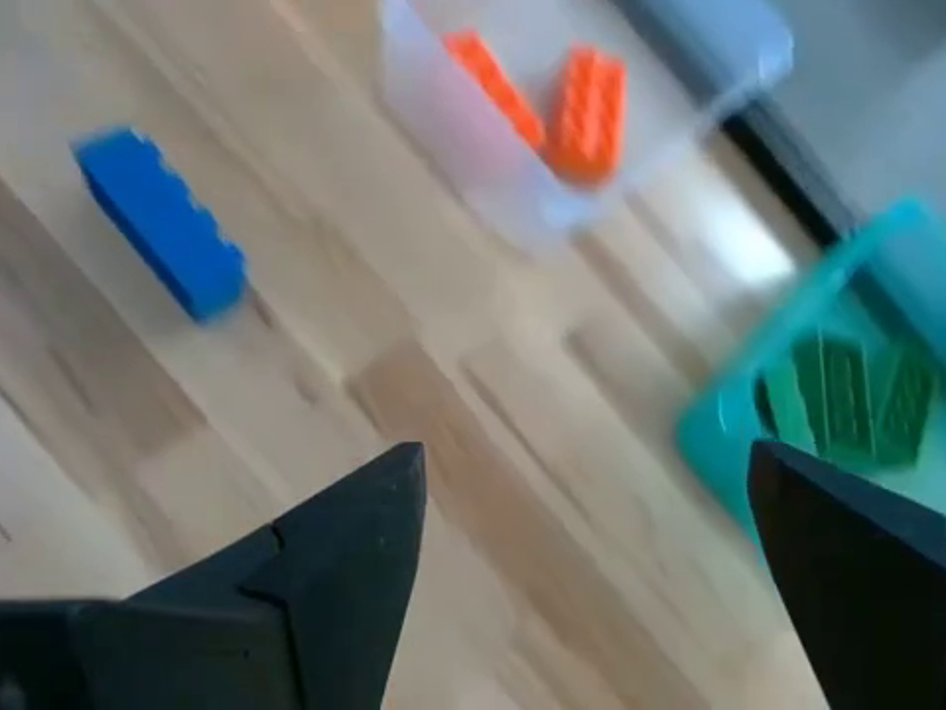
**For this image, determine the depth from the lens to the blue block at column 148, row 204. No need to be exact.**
About 22 centimetres.

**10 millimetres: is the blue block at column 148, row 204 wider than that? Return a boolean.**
True

